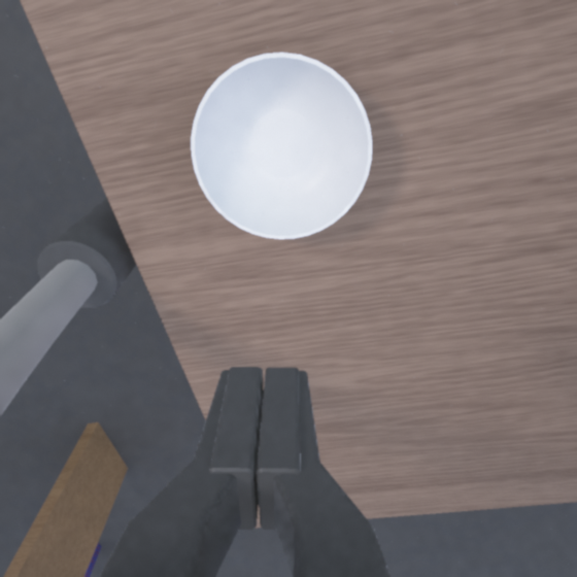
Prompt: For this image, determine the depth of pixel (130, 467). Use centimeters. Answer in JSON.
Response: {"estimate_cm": 171.3}

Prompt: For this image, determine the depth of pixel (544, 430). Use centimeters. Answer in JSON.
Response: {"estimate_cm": 61.2}

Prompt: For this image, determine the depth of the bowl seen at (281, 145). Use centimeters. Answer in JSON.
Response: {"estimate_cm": 40.3}

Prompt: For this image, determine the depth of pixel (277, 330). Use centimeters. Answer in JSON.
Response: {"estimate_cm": 52.8}

